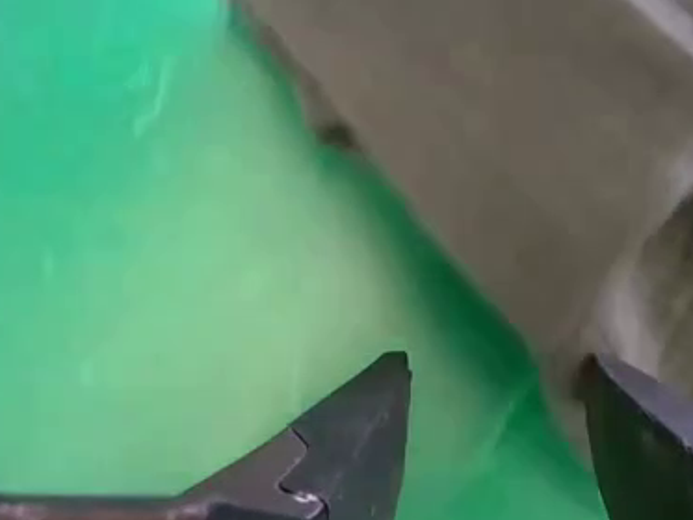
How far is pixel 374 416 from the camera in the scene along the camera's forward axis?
0.255 feet

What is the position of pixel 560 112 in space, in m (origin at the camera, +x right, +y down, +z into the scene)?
(0.039, -0.027, 0.107)

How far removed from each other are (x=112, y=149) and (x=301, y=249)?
0.168 feet

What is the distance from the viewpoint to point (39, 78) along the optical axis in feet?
0.515

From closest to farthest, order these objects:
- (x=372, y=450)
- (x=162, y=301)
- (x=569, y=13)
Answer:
(x=372, y=450) → (x=569, y=13) → (x=162, y=301)

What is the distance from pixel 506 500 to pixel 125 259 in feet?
0.335

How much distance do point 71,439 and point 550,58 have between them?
0.405ft

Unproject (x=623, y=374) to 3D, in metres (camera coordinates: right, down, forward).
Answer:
(0.042, 0.017, 0.087)

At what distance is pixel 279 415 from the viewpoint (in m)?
0.135

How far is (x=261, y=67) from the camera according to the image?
0.523ft

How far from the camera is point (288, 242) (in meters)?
0.146

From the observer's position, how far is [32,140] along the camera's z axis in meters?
0.152

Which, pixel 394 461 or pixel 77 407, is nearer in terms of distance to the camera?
pixel 394 461

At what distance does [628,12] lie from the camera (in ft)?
0.322

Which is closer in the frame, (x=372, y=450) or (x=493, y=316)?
(x=372, y=450)

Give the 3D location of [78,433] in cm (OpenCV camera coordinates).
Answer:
(-5.6, 3.7, 13.4)

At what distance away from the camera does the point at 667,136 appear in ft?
0.319

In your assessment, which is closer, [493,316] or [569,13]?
[569,13]

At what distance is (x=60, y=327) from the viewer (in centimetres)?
14.0

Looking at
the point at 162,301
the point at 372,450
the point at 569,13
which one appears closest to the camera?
the point at 372,450

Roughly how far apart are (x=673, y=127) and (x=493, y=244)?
0.038m

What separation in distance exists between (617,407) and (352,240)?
0.080m

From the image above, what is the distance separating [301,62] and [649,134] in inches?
3.09
